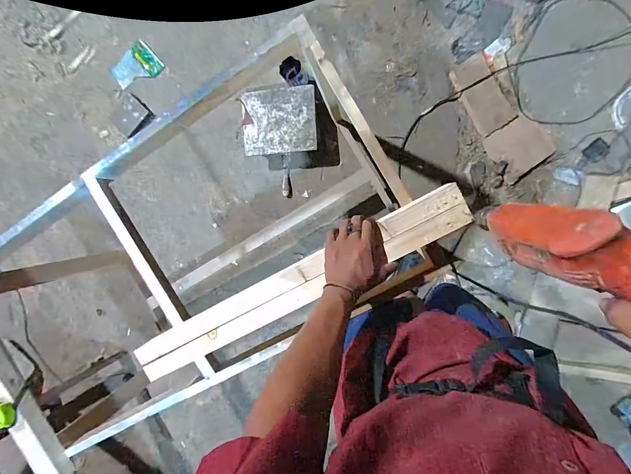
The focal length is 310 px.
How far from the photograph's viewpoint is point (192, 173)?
1.544 metres

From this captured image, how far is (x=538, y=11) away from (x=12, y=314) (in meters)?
2.757

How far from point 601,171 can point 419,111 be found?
747 mm

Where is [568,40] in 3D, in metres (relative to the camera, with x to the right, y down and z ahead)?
(0.980, -0.762, 1.188)

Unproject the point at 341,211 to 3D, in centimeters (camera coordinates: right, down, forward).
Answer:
(11.1, -11.1, 133.5)

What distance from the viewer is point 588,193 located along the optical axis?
1220mm

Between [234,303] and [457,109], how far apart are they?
3.794ft

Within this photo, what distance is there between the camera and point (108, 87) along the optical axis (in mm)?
1565

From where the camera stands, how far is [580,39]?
1.191 metres

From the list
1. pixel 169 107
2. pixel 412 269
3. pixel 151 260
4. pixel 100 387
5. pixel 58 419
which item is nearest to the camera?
pixel 412 269

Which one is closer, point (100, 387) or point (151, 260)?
point (151, 260)

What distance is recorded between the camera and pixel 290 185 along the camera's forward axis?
4.589ft

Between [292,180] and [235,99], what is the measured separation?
428mm

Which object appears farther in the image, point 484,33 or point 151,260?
point 484,33

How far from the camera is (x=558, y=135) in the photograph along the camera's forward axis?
4.066 feet

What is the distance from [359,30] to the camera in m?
1.289

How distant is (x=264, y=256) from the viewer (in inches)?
56.91

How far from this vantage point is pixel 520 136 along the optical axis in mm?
1291

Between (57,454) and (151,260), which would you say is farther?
(57,454)

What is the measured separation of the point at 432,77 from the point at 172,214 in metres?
1.342

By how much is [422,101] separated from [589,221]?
1194mm

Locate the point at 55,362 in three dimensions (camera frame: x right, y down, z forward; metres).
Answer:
(-1.561, 0.756, 1.844)

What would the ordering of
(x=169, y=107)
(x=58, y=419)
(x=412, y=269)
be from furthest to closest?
(x=58, y=419) > (x=169, y=107) > (x=412, y=269)
